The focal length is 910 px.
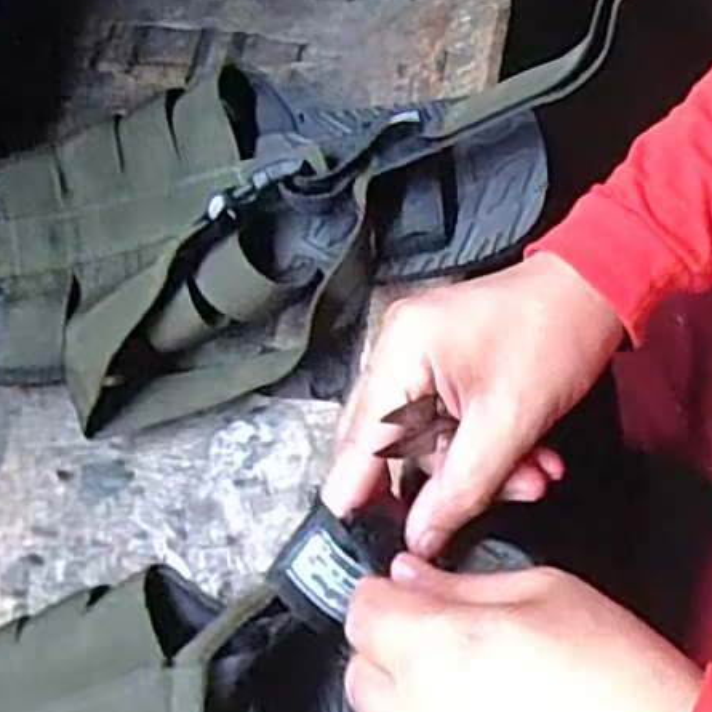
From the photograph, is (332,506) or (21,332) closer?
(332,506)

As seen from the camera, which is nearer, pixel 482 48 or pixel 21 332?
pixel 21 332

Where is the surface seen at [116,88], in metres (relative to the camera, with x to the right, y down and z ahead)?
(-0.125, -0.143, 0.490)

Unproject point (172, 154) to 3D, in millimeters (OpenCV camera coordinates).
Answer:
(-82, -93, 421)

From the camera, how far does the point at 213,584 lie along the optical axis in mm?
407

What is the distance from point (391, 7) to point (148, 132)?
15.0 cm

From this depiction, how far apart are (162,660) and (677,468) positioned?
0.973 ft

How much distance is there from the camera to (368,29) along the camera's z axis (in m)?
0.474

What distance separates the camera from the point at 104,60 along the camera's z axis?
493mm

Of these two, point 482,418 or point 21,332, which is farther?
point 21,332

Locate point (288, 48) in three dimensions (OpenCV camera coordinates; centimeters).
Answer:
(-3.6, -16.5, 47.8)

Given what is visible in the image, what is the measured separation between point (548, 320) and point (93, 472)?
0.216m

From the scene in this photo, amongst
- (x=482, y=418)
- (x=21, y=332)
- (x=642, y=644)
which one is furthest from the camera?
(x=21, y=332)

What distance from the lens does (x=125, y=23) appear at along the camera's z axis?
1.626 ft

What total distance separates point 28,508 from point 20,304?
0.087m

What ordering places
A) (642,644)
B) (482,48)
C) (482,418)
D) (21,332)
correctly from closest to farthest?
(642,644) → (482,418) → (21,332) → (482,48)

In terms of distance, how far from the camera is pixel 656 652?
0.263m

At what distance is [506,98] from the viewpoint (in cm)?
37.1

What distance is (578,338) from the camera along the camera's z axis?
1.087 feet

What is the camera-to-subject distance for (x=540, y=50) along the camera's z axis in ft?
3.802

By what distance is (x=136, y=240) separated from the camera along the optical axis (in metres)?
0.418

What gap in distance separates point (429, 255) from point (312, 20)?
0.535 ft

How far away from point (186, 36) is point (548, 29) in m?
0.792
